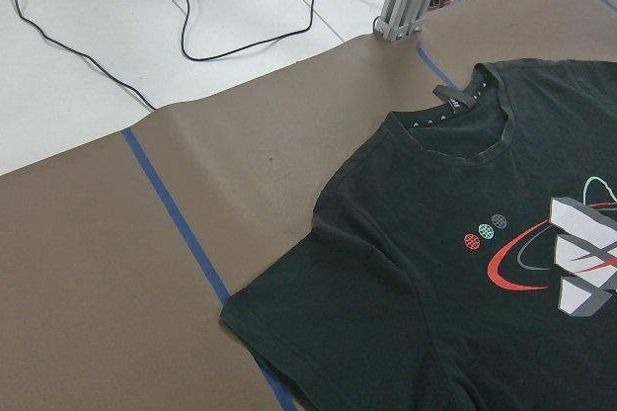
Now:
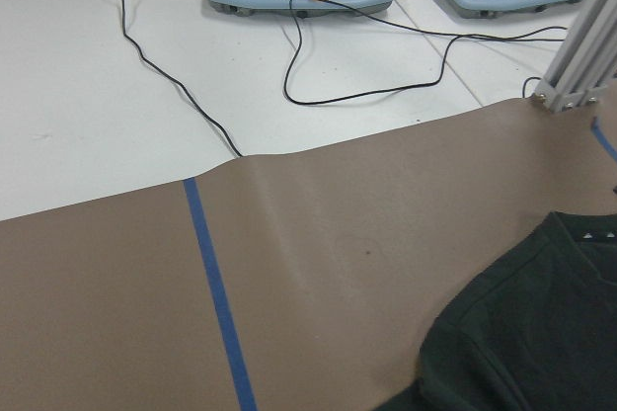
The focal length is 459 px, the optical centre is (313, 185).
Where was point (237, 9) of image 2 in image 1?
out of view
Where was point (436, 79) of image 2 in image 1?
[307, 26]
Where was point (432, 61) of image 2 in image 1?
[302, 11]
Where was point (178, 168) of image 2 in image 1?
[105, 127]
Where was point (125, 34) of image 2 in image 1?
[22, 16]
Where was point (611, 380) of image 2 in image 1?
[432, 208]
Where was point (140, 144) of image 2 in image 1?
[66, 113]
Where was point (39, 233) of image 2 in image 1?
[16, 186]
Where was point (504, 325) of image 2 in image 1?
[365, 187]
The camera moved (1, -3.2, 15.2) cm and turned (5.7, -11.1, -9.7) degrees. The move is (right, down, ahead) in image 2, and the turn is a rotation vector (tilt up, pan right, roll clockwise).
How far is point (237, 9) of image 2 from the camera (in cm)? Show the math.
Same point in image 1: out of view, so can't triangulate
Estimated depth ≈ 72.4 cm
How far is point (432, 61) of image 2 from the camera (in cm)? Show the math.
Same point in image 1: (302, 11)
Lens distortion: small
Corrected for the turn = (302, 11) rotated by (-5.7, 11.1, 9.7) degrees = (416, 67)
Shift in x = 416 - 432 = -16 px
Pixels from centre = 416 - 313 = 103 px
Depth = (focal length × move right - pixels from centre × move ahead) / shift = (459 × 1 - 103 × 15.2) / (-16) = (459 - 1565.6) / (-16) = -1106.6 / (-16) = 69.2 cm
